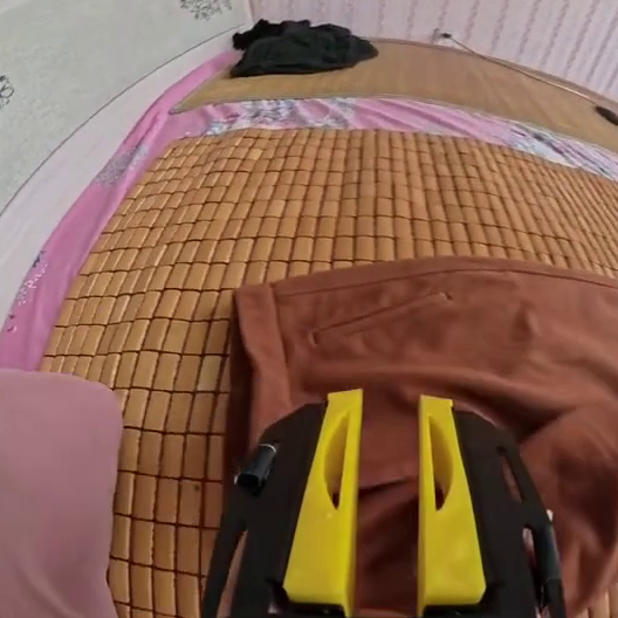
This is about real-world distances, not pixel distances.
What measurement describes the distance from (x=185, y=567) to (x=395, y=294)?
0.353 m

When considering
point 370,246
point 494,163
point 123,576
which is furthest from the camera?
point 494,163

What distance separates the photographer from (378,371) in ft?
0.987

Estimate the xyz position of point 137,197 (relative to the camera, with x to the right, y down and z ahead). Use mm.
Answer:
(-324, -219, 584)

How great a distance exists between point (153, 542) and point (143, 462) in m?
0.080

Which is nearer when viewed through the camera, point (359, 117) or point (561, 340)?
point (561, 340)

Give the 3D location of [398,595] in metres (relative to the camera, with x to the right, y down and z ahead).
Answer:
(0.057, 0.212, 0.177)

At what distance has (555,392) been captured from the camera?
0.900ft

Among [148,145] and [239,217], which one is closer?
[239,217]

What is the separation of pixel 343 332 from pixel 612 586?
38.7 cm

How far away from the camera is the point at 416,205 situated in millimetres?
484

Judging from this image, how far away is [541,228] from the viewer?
1.477ft

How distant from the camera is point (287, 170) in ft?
1.875

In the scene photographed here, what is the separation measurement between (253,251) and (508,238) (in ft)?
1.195

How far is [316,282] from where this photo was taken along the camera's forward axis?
0.386 metres

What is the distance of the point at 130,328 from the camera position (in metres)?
0.397

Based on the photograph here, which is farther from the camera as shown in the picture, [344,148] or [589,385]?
[344,148]

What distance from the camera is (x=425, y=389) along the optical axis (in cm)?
28.2

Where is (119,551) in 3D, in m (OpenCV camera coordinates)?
(-0.206, 0.216, 0.244)

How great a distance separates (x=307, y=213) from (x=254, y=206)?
0.280 feet

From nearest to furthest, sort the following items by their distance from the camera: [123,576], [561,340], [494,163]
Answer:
[123,576] → [561,340] → [494,163]

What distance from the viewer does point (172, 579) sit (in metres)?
0.226

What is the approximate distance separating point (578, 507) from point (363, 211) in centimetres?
45.5
